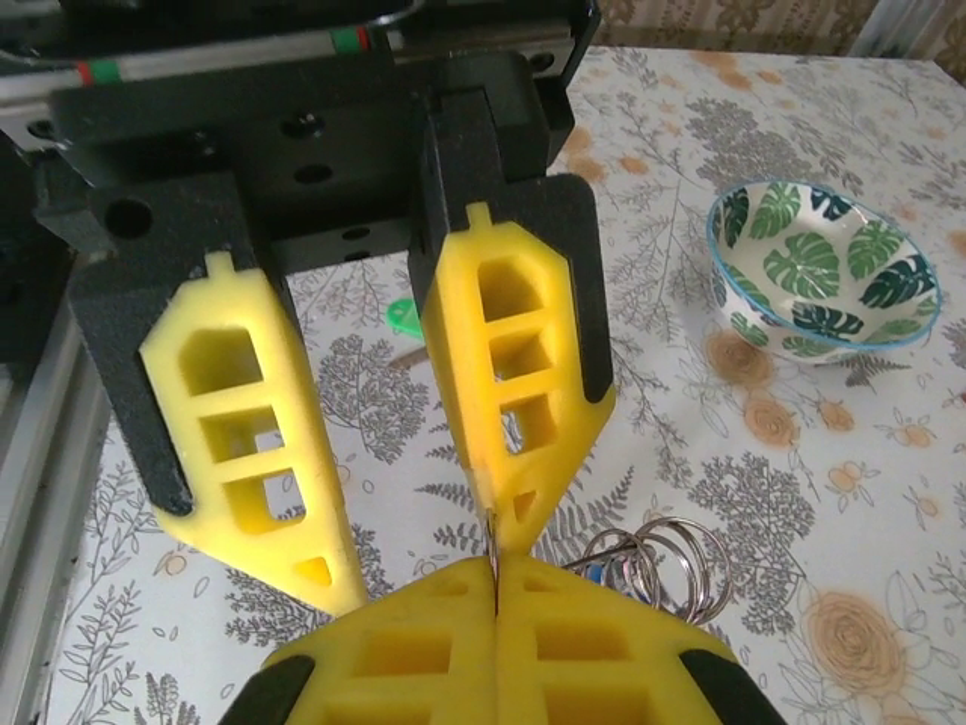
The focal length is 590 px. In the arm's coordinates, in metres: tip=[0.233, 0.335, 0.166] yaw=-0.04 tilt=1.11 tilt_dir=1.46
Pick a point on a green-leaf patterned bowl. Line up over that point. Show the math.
Green-leaf patterned bowl: pixel (820, 280)
Going straight down, the gripper lands at: (436, 718)
Error right in the image ≈ 0.220 m
Error up in the image ≈ 0.223 m
Image right, in the arm's axes = (cos(yaw), sin(yaw)) = (cos(-0.04), sin(-0.04)) = (0.999, -0.040)
Image up, in the arm's axes = (-sin(yaw), cos(yaw)) = (0.040, 0.999)
Move = error right × image right + error up × image up = 0.220 × (0.999, -0.040) + 0.223 × (0.040, 0.999) = (0.229, 0.214) m
Goal = tip + move = (0.233, 0.335) + (0.229, 0.214) = (0.462, 0.549) m
Length of the move = √(0.229² + 0.214²) = 0.313 m
Lined up before the move (within 0.02 m)? 0.313 ≥ 0.02, so no
